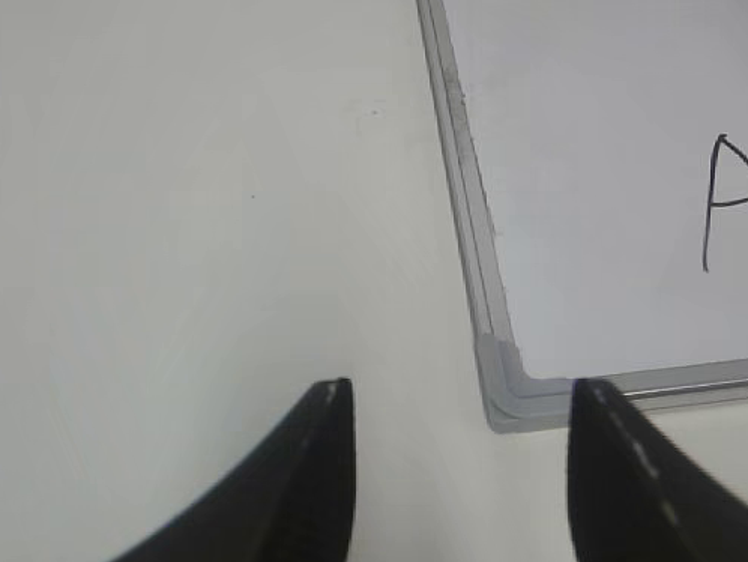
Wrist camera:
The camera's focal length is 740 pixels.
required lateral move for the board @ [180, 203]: left
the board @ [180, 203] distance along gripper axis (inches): 13.1
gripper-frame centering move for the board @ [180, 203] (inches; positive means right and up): -6.3, -2.7
